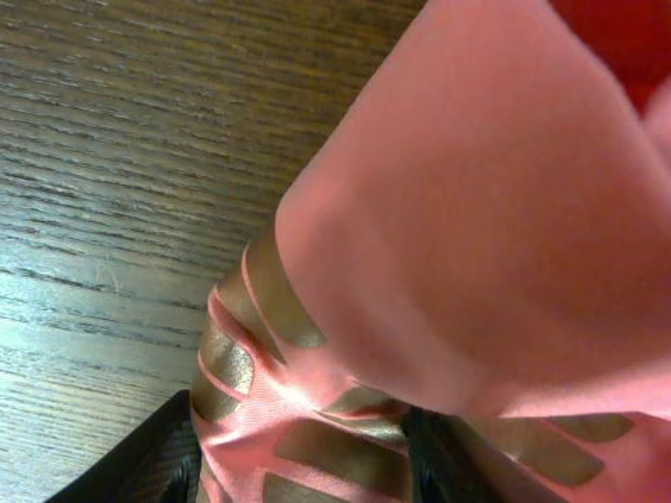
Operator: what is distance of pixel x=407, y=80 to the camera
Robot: 71 mm.
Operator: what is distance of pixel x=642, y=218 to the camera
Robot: 70 mm.
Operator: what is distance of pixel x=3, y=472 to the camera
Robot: 115 mm.
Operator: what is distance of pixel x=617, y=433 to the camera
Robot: 92 mm.
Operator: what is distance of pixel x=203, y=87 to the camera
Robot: 75 mm.
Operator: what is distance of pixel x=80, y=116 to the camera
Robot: 77 mm.
